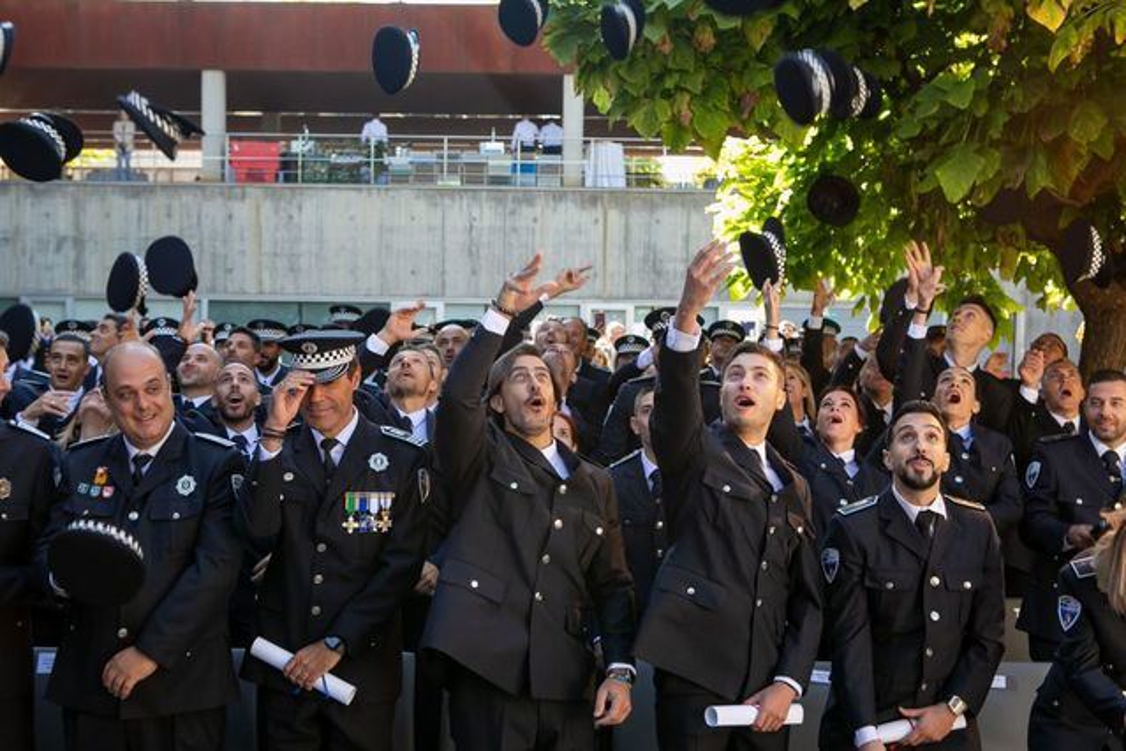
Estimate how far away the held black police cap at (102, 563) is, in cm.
548.6
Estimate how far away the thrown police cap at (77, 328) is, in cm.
1521.1
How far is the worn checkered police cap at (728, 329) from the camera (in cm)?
1190.6
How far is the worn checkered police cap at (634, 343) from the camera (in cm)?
1293.8
